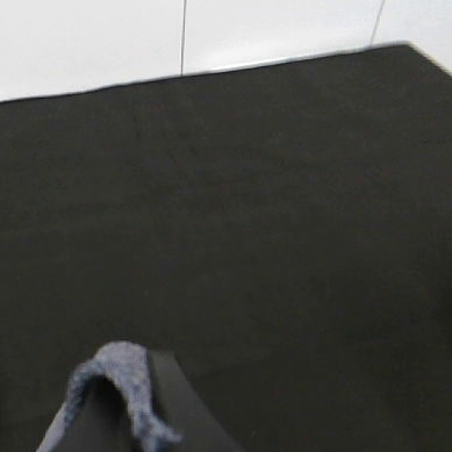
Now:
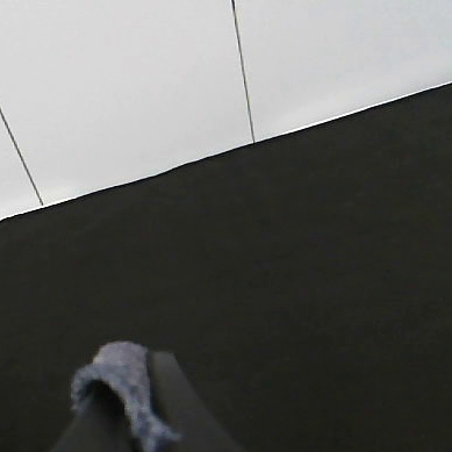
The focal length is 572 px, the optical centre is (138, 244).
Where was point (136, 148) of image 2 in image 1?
[67, 59]
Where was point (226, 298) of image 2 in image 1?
[160, 215]
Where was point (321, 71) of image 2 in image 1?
[254, 15]
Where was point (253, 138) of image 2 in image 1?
[182, 71]
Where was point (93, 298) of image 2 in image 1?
[23, 203]
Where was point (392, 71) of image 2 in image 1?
[313, 28]
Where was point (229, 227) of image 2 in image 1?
[162, 151]
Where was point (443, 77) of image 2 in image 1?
[353, 42]
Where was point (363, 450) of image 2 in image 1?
[287, 352]
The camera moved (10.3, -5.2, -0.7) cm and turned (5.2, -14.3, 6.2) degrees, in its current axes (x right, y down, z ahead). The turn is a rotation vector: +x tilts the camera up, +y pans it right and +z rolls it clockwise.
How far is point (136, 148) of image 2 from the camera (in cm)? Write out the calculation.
Match in image 1: (67, 59)
Lens distortion: small
Without the rotation = (67, 59) rotated by (-5.2, 14.3, -6.2) degrees = (194, 116)
Shift in x = 194 − 136 = 58 px
Pixels from centre = 194 − 138 = 56 px
Depth = (focal length × move right − pixels from centre × move ahead) ÷ shift = (572 × 10.3 − 56 × (-0.7)) ÷ 58 = (5891.6 − (-39.2)) ÷ 58 = 5930.8 ÷ 58 = 102.3 cm
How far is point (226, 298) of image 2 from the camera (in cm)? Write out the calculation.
Match in image 1: (160, 215)
Lens distortion: small
Without the rotation = (160, 215) rotated by (-5.2, 14.3, -6.2) degrees = (307, 257)
Shift in x = 307 − 226 = 81 px
Pixels from centre = 307 − 138 = 169 px
Depth = (focal length × move right − pixels from centre × move ahead) ÷ shift = (572 × 10.3 − 169 × (-0.7)) ÷ 81 = (5891.6 − (-118.3)) ÷ 81 = 6009.9 ÷ 81 = 74.2 cm
